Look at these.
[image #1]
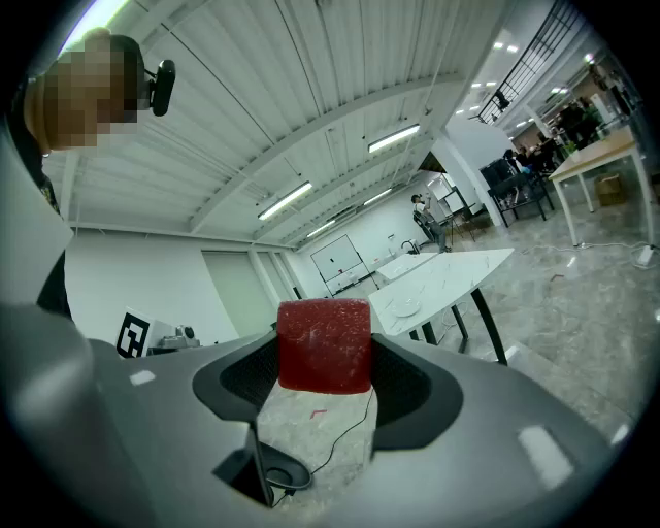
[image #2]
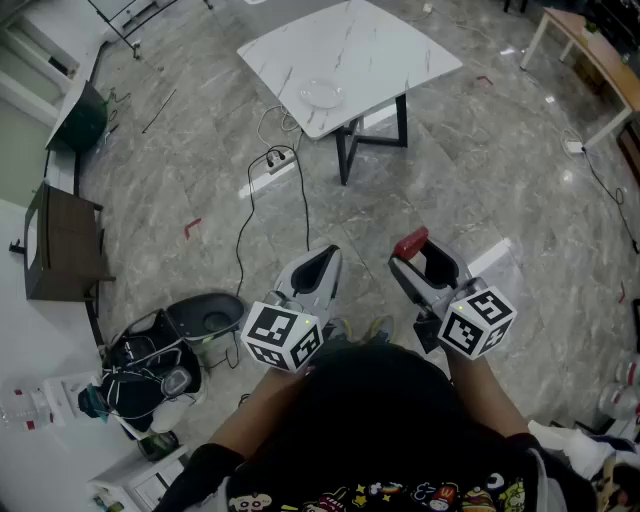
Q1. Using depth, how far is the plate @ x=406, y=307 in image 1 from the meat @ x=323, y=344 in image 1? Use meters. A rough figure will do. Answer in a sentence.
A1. A straight line from the plate @ x=406, y=307 in image 1 to the meat @ x=323, y=344 in image 1 would be 0.7 m long.

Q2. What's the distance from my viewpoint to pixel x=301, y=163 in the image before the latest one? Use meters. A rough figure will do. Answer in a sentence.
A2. Pixel x=301, y=163 in the image before the latest one has a depth from the camera of 2.5 m.

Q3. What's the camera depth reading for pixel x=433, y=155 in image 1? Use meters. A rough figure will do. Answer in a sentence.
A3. The depth of pixel x=433, y=155 in image 1 is 3.8 m.

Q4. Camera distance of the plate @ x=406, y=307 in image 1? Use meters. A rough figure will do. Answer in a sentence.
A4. Seen from the camera, the plate @ x=406, y=307 in image 1 lies at a depth of 0.7 m.

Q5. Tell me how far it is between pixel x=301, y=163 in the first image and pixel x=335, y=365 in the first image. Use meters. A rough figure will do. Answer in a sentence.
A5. From pixel x=301, y=163 in the first image to pixel x=335, y=365 in the first image it is 3.1 m.

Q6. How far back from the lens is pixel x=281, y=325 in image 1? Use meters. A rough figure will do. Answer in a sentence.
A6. As far as I can tell, pixel x=281, y=325 in image 1 is 0.1 m from the camera.

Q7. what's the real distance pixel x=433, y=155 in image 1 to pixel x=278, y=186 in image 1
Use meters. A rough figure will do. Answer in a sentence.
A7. The distance of pixel x=433, y=155 in image 1 from pixel x=278, y=186 in image 1 is about 4.7 m.

